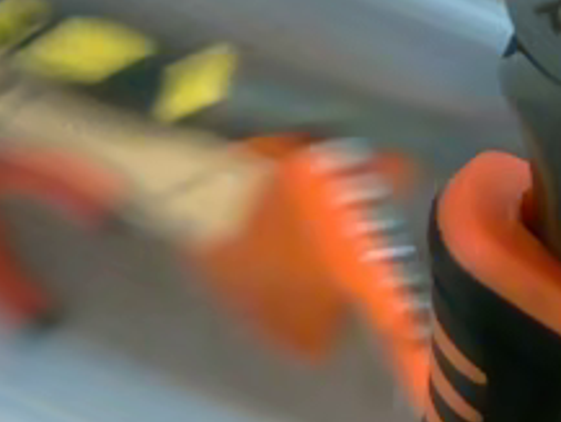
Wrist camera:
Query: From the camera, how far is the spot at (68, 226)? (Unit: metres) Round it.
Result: The distance between the lens and the spot at (68, 226) is 0.38 metres.
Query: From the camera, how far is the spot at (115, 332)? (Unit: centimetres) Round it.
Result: The spot at (115, 332) sits 38 centimetres from the camera.
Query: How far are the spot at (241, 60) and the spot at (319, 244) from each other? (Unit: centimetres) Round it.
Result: The 3D distance between the spot at (241, 60) and the spot at (319, 244) comes to 9 centimetres.
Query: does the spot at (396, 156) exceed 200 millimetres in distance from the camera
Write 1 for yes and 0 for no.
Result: 1
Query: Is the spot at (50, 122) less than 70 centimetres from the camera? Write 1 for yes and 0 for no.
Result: 1
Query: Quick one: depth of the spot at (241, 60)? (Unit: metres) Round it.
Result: The spot at (241, 60) has a depth from the camera of 0.38 metres.
